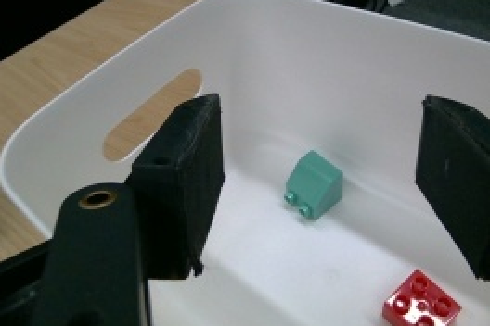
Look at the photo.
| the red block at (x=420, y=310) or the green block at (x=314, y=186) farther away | green block |
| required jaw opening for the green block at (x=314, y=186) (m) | 0.040 |
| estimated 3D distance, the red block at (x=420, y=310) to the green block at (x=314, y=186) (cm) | 10.2 |
